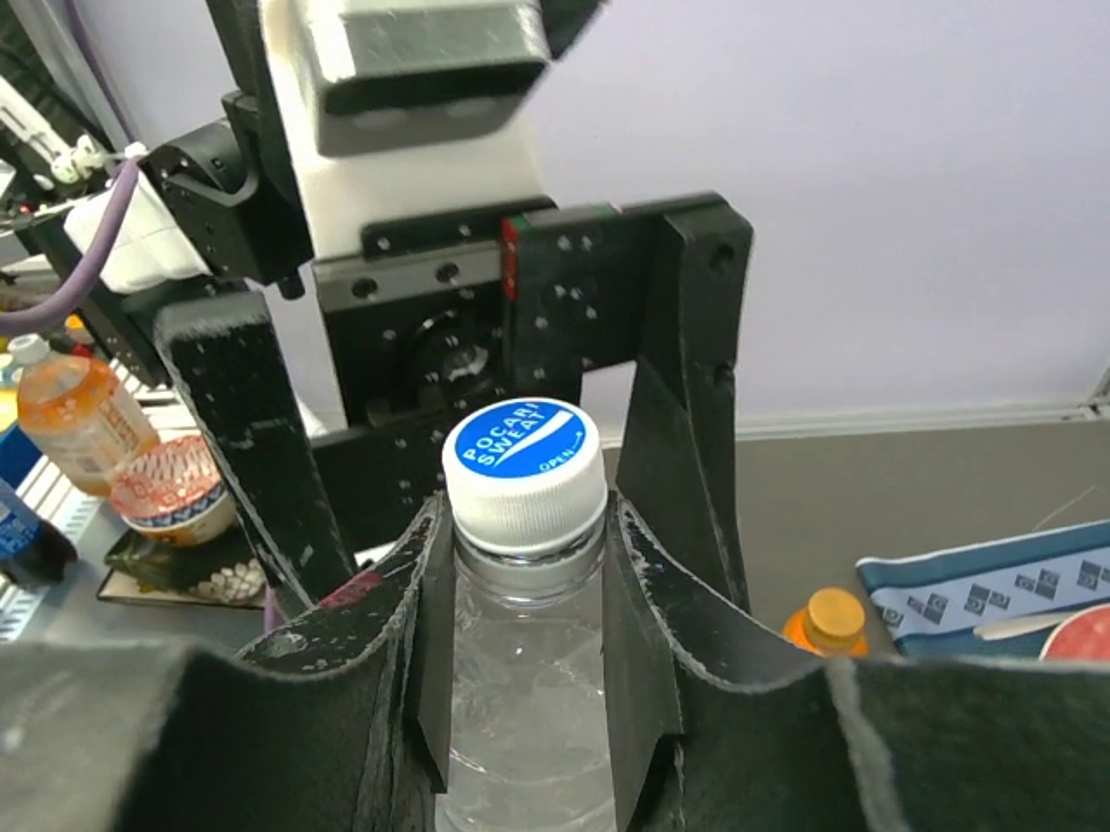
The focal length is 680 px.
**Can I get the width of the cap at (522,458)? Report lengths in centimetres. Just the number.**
2.8

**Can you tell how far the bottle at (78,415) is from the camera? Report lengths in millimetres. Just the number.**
705

